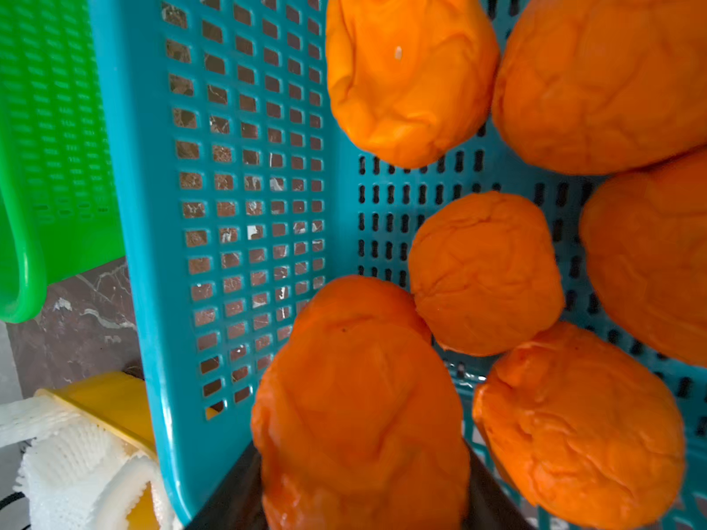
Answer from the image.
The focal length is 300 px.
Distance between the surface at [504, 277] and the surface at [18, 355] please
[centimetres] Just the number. 72.2
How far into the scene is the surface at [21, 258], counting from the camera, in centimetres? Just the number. 17.5
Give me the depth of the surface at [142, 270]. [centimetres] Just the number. 10.6
